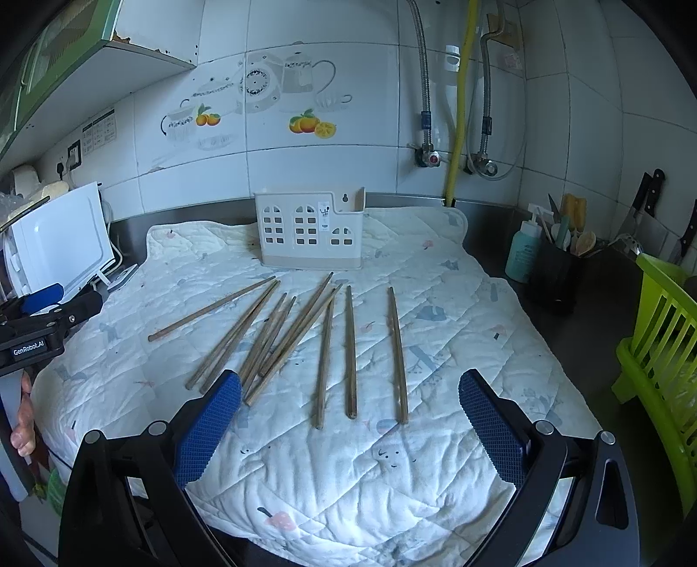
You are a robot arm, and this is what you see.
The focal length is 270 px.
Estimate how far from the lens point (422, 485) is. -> roughly 16.9 centimeters
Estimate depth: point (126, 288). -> roughly 42.9 centimeters
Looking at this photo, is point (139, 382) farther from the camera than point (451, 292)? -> no
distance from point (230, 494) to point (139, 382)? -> roughly 18.7 centimeters
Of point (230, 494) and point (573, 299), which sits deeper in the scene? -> point (573, 299)
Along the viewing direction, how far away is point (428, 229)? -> roughly 57.0 centimeters
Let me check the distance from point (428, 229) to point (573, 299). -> roughly 34.8 centimeters
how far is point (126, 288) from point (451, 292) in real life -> roughly 63.9 centimeters
